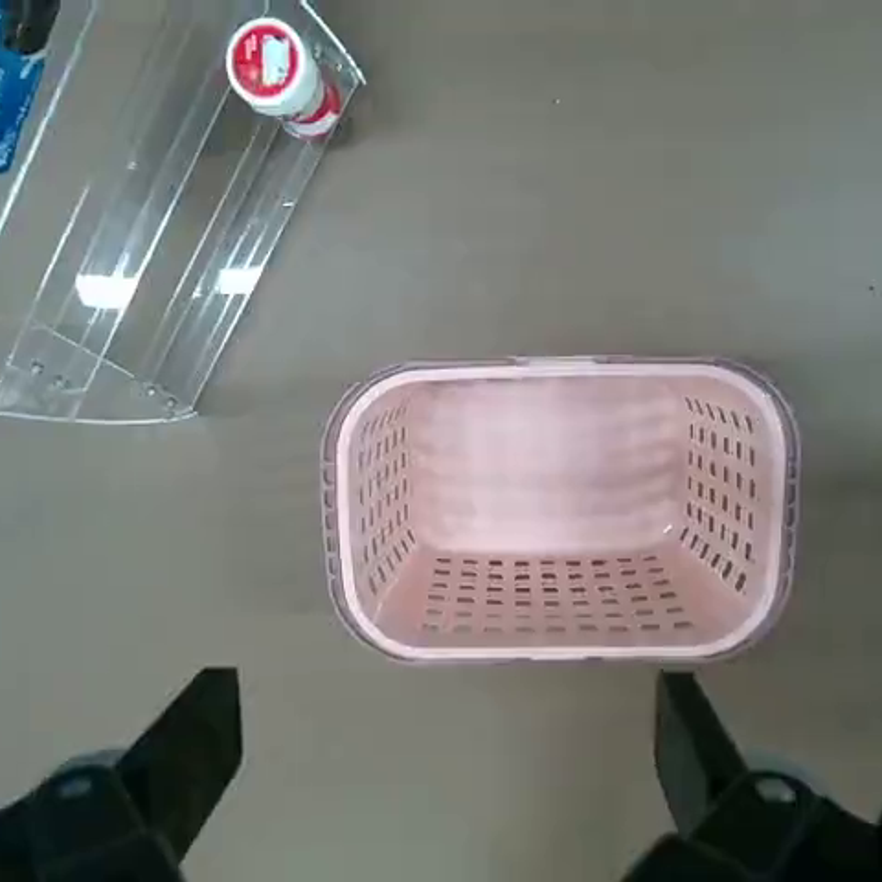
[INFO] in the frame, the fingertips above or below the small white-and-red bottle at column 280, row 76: below
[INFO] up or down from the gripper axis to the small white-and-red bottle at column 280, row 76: up
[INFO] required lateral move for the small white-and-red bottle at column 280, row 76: left
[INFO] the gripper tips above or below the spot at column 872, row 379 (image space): below
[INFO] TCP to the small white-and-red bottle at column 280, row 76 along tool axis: 34 cm
